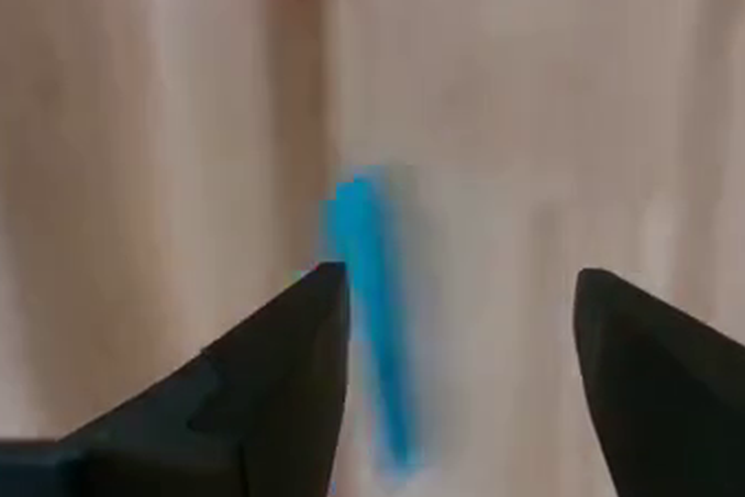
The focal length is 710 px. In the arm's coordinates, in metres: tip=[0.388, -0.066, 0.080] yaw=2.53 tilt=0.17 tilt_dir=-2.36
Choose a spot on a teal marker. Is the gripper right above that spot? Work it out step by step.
Teal marker: at (368, 317)
Where the gripper would land: (443, 205)
Error right in the picture ≈ -0.020 m
Error up in the picture ≈ -0.030 m
Picture right, in the arm's axes = (cos(yaw), sin(yaw)) = (cos(2.53), sin(2.53)) = (-0.819, 0.574)
Picture up, in the arm's axes = (-sin(yaw), cos(yaw)) = (-0.574, -0.819)
Move = error right × picture right + error up × picture up = -0.020 × (-0.819, 0.574) + (-0.030) × (-0.574, -0.819) = (0.034, 0.013) m
New position = tip + move = (0.388, -0.066) + (0.034, 0.013) = (0.422, -0.053) m
Length of the move = √(0.034² + 0.013²) = 0.036 m
Lined up (within 0.02 m)? 0.036 ≥ 0.02, so no
